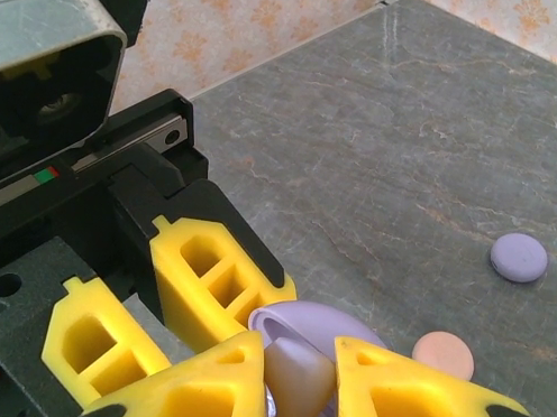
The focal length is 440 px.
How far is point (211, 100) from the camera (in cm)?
66.0
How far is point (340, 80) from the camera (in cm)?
64.8
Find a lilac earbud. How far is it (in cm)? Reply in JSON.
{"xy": [317, 376], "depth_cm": 9.0}
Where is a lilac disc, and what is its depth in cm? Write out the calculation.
Location: (519, 258)
Edges: (518, 233), (518, 283)
Apparent span = 283 − 233 = 50 px
Real span ≈ 4.8 cm
Distance from the camera = focal length × real span / apparent span = 440 × 4.8 / 50 = 42.2 cm
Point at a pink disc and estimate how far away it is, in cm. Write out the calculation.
Location: (443, 353)
Edges: (418, 340), (474, 363)
Apparent span = √((474 − 418)² + (363 − 340)²) = 61 px
Real span ≈ 4.7 cm
Distance from the camera = focal length × real span / apparent span = 440 × 4.7 / 61 = 33.9 cm
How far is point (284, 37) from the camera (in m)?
0.80
